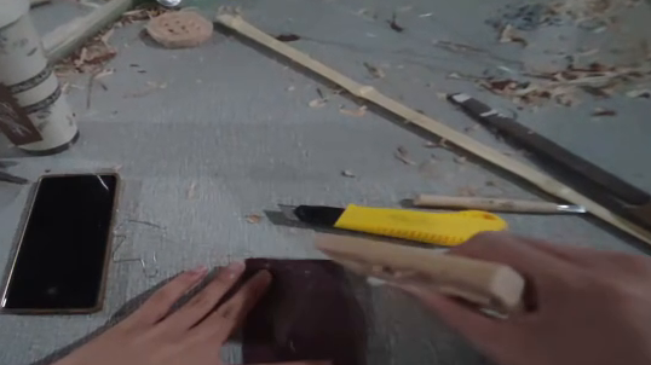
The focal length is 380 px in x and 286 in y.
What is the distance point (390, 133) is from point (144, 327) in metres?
0.33

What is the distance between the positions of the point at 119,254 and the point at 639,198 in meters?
0.41

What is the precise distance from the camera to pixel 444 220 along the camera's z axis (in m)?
0.34

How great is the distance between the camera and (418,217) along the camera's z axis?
332 mm

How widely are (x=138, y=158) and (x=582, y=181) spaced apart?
15.13 inches

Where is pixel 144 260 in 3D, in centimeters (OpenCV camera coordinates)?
(-13.6, 8.0, 26.9)

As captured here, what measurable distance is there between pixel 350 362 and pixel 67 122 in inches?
13.93

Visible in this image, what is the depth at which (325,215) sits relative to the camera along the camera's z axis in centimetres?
32.5

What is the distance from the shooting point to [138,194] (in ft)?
1.02

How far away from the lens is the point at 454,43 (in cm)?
56.8

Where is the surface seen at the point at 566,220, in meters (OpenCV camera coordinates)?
(0.179, 0.045, 0.389)

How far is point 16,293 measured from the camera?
21.7cm

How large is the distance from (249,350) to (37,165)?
0.968 feet

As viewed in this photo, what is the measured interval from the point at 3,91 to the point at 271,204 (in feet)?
0.80

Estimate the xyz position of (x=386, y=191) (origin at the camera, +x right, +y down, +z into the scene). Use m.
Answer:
(0.048, 0.012, 0.371)

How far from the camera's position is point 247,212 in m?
0.32

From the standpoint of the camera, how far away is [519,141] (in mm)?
450

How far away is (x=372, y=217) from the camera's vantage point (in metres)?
0.33
